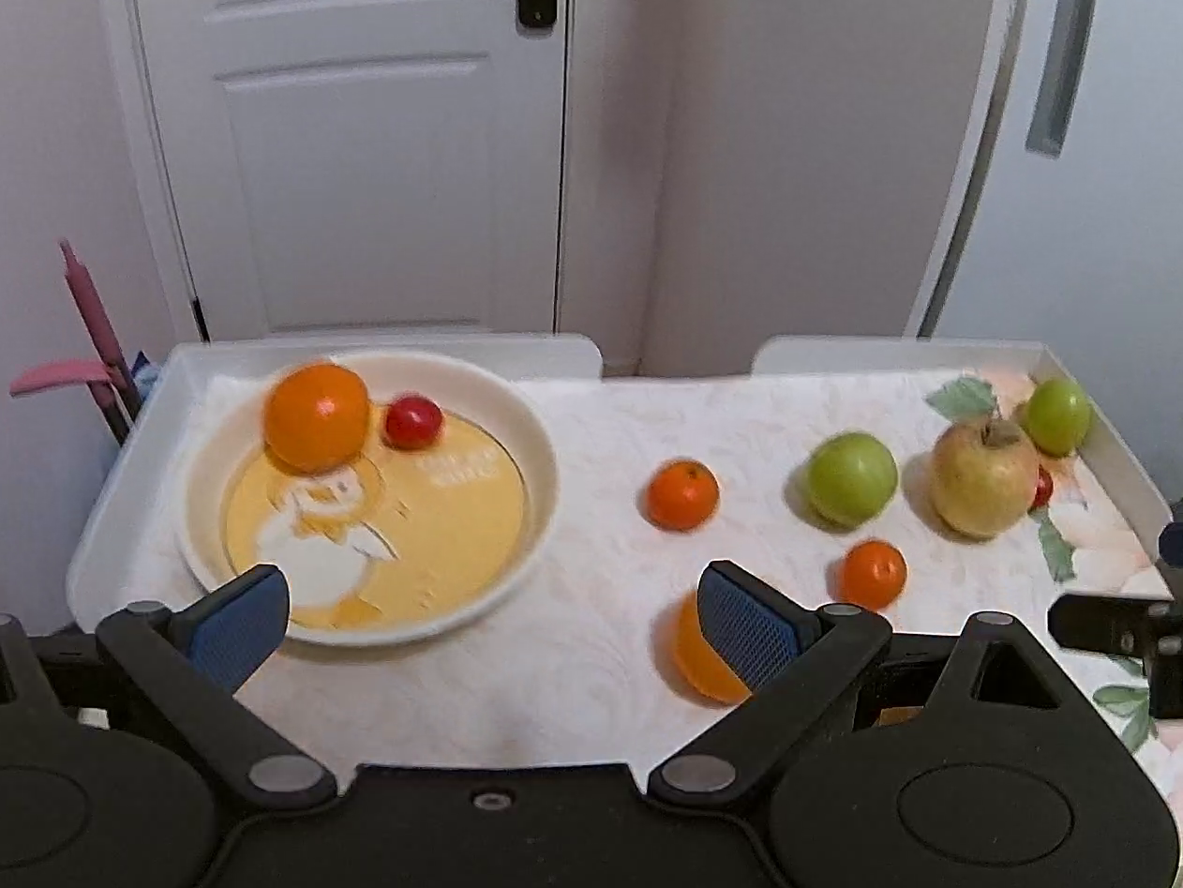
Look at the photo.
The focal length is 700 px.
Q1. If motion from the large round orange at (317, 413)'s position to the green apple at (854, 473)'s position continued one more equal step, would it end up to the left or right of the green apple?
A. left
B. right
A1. B

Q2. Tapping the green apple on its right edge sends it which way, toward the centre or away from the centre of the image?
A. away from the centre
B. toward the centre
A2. B

